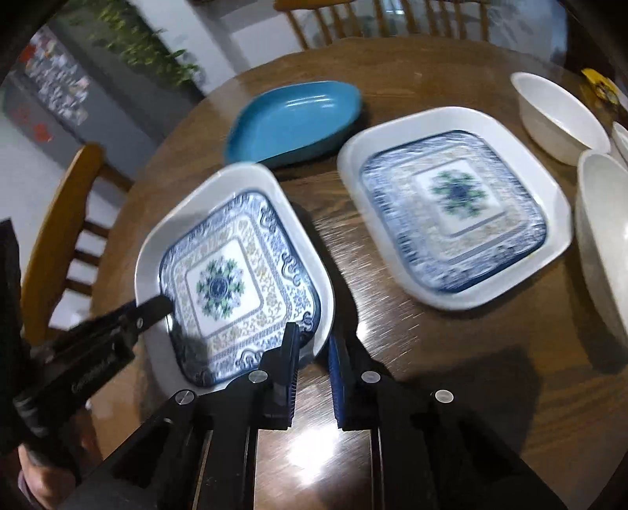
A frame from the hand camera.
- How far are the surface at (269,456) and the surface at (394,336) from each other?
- about 11.5cm
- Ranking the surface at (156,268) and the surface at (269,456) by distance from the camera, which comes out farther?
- the surface at (156,268)
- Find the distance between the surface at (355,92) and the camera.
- about 19.8cm
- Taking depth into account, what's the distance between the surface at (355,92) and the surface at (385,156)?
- about 9.5cm
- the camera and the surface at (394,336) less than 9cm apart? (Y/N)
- N
